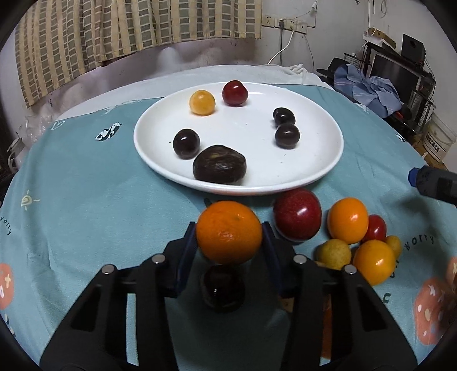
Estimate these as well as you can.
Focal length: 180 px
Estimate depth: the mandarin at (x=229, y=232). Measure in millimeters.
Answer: The depth of the mandarin at (x=229, y=232) is 97 mm.
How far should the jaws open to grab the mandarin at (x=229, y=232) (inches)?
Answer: From the image, the width of the mandarin at (x=229, y=232) is estimated at 1.6 in.
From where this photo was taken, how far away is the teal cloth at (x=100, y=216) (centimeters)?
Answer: Seen from the camera, the teal cloth at (x=100, y=216) lies at a depth of 13.6 cm.
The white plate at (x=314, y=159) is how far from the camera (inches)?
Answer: The range from the camera to the white plate at (x=314, y=159) is 7.0 in.
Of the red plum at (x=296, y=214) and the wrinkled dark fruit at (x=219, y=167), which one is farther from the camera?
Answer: For the wrinkled dark fruit at (x=219, y=167) versus the red plum at (x=296, y=214), the deeper object is the wrinkled dark fruit.
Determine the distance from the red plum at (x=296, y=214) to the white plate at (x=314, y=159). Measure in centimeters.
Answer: Between the red plum at (x=296, y=214) and the white plate at (x=314, y=159), the distance is 9.5 cm.
